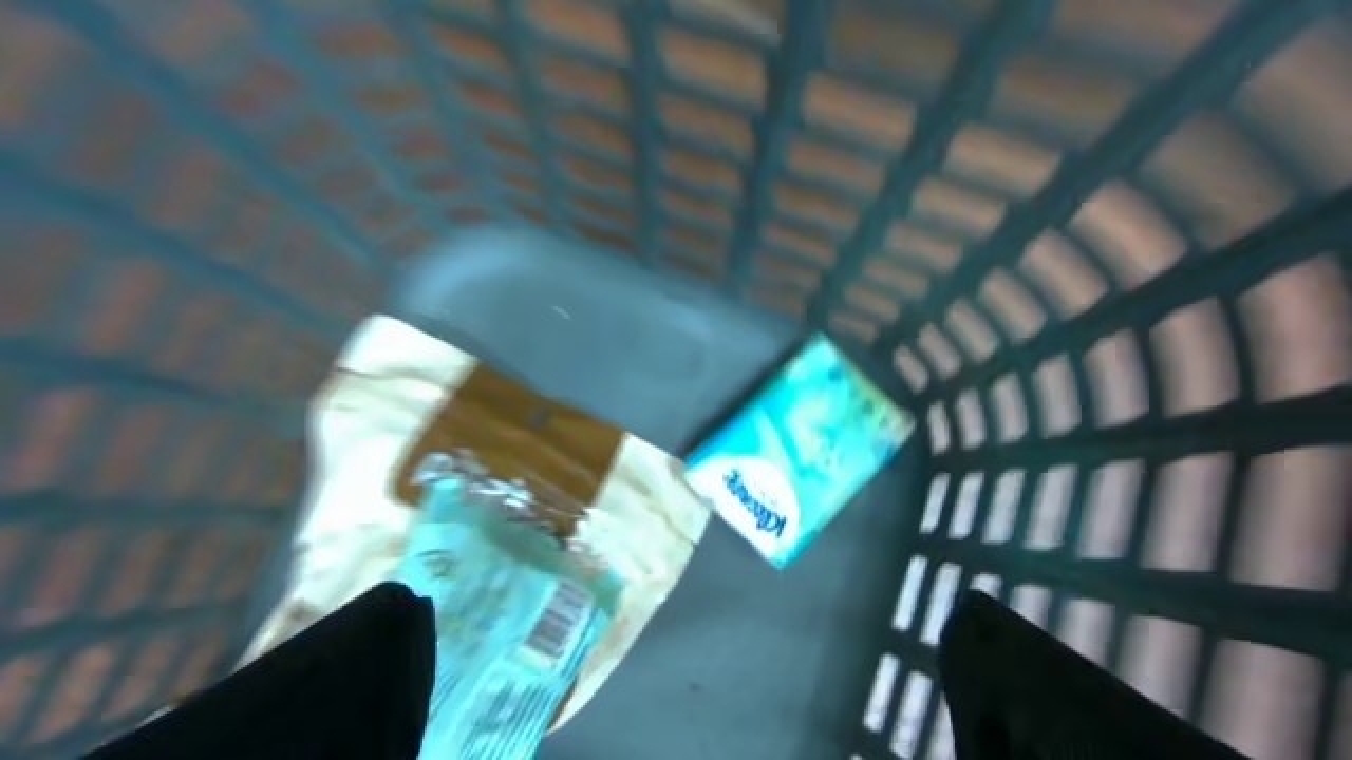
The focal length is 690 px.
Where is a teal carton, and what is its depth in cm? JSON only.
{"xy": [814, 476], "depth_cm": 25.2}
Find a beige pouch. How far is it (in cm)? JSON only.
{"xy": [474, 442], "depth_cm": 25.6}
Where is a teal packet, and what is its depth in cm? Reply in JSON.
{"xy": [499, 613], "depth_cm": 22.6}
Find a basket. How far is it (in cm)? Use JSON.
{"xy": [1099, 317], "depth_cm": 16.9}
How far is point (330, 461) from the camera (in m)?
0.250
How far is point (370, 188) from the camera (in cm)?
23.5
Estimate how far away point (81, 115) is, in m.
0.148
